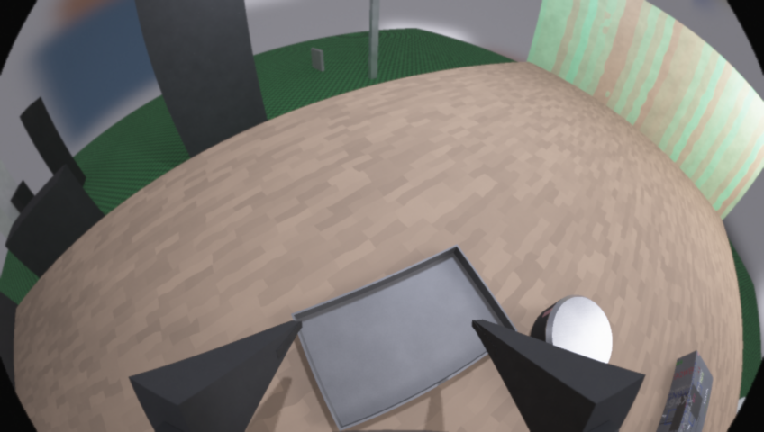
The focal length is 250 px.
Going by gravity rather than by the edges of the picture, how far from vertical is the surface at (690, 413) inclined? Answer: 90°.
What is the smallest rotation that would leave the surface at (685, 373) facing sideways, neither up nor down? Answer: 0°.
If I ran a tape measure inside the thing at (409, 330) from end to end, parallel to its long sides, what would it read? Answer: 157 mm.
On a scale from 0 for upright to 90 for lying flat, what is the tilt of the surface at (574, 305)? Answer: 90°.
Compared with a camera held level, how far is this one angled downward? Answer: 51°.
